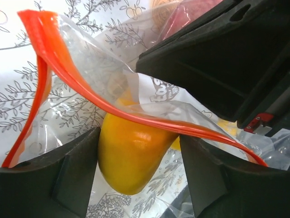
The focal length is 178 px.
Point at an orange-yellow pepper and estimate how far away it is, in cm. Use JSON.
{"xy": [131, 154], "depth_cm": 11.9}
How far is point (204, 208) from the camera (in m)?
0.092
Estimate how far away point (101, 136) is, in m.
0.132
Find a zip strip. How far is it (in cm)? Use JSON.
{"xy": [89, 93], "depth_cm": 7.9}
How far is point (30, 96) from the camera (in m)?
0.122
